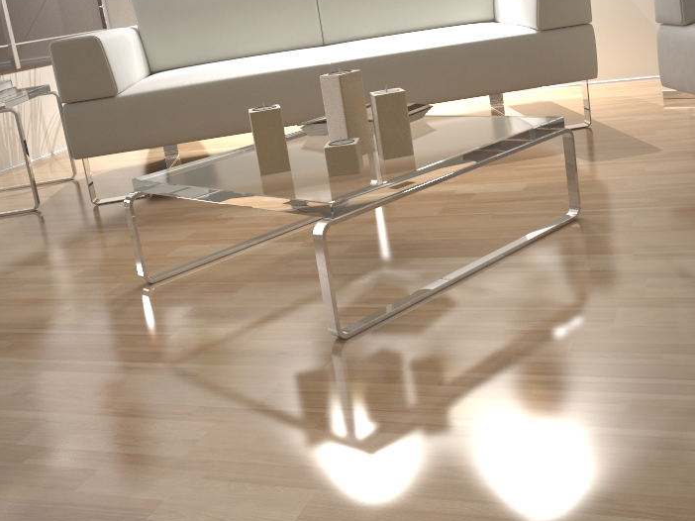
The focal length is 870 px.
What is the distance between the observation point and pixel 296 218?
2.44 meters

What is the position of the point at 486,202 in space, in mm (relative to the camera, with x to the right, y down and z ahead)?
(370, -154, 2297)

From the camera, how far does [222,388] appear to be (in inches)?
57.6

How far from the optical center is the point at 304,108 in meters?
2.82

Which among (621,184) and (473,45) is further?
(473,45)

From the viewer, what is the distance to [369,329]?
5.26 ft

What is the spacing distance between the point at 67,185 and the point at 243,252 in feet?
5.09

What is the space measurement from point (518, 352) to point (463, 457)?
311 mm

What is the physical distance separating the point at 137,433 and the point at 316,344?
359 mm

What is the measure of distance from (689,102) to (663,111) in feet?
0.54

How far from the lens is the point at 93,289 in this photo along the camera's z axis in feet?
6.87

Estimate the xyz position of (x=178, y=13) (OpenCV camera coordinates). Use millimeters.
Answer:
(-660, -962, 3313)

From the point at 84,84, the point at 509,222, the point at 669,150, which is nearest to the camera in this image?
the point at 509,222

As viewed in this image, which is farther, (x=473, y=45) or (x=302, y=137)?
(x=473, y=45)

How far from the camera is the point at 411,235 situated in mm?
2120

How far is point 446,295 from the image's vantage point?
170cm

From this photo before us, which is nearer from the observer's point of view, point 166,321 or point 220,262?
point 166,321

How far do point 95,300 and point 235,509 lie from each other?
1.01 m

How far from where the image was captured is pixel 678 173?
2.28 meters

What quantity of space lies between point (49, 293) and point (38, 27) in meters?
3.42

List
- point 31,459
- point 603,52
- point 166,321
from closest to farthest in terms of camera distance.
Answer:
point 31,459 → point 166,321 → point 603,52

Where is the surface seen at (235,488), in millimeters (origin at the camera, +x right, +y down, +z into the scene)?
(-146, 294, 1172)

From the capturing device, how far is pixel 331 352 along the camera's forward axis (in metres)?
1.53
